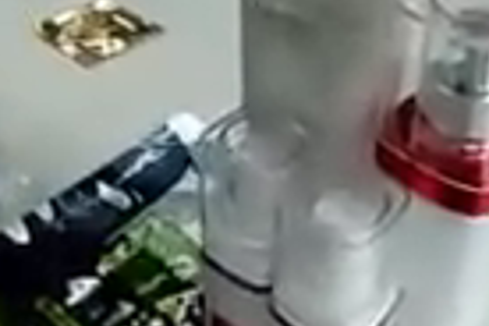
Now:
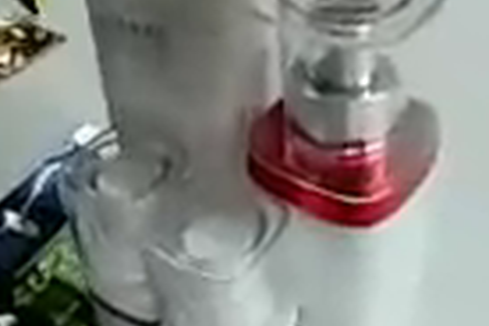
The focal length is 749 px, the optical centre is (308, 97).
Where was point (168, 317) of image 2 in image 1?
[280, 283]
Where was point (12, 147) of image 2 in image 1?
[106, 125]
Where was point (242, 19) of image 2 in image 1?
[387, 20]
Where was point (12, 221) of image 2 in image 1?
[104, 192]
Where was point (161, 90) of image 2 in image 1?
[298, 76]
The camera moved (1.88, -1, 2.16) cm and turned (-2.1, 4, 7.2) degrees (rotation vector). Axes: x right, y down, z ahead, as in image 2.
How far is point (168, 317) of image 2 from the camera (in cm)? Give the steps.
In image 1: (280, 283)
Lens distortion: too large to triangulate
Estimated depth ≈ 16.7 cm
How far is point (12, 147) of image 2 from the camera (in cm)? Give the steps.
In image 1: (106, 125)
Lens distortion: too large to triangulate
Estimated depth ≈ 36.1 cm
